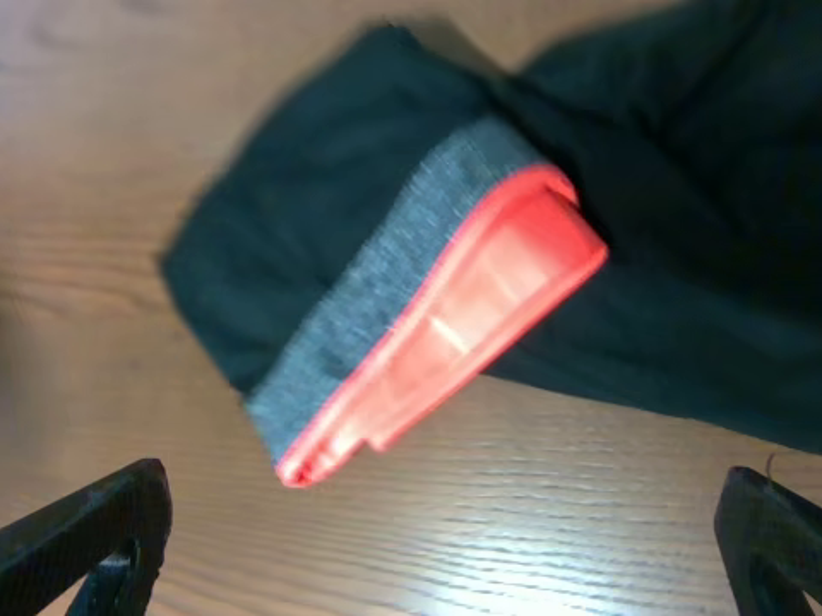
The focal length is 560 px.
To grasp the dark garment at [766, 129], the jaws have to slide right.
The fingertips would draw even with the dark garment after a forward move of 0.162 m.
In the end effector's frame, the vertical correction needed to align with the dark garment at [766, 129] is 0.044 m up.
